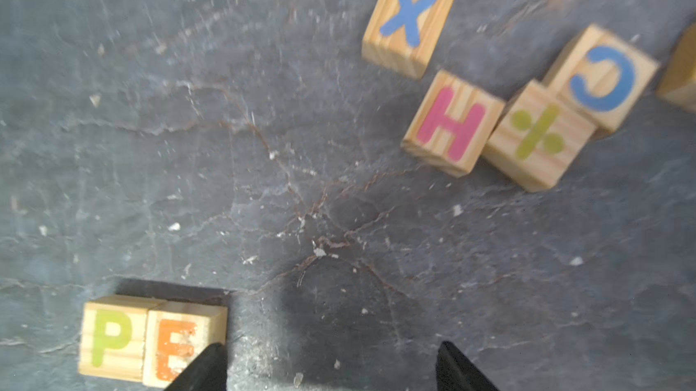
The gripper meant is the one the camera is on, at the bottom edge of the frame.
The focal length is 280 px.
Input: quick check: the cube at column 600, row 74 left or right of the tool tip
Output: From what I can see, right.
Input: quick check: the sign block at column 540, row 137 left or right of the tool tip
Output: From what I can see, right.
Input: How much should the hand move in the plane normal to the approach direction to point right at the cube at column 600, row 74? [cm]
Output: It's 10.6 cm right and 8.3 cm up in the gripper's frame.
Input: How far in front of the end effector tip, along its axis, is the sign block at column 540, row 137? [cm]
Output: Looks like 4.8 cm.
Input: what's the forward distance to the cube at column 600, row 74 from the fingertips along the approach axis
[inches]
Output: The cube at column 600, row 74: 2.3 in.
